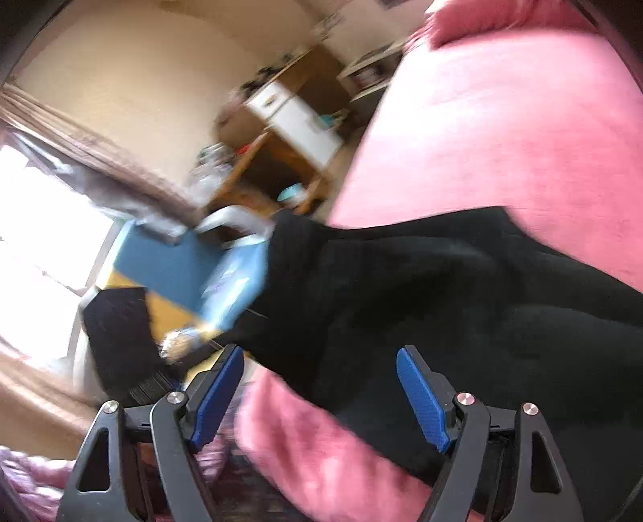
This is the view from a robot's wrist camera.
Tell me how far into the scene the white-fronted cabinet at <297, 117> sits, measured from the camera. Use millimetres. 1252 millimetres
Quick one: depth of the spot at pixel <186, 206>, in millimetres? 1125 millimetres
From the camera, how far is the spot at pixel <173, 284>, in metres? 1.126 metres
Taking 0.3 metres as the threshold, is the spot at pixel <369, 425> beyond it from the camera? No
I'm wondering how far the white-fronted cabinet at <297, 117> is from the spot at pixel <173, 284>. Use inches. 46.7 inches
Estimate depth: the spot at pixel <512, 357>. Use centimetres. 13.0 centimetres
